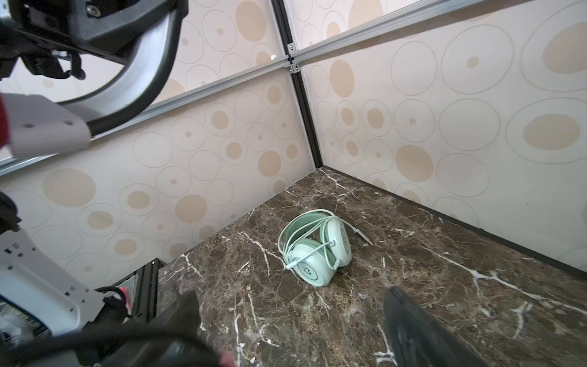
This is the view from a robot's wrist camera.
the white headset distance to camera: 0.411m
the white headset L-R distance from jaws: Right: 0.048m
